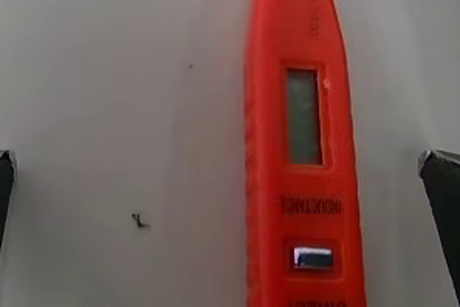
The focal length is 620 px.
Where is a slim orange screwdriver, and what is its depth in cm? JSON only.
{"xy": [305, 298], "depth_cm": 8.6}
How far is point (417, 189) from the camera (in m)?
0.101
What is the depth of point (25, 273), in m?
0.096
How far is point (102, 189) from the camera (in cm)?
10.0
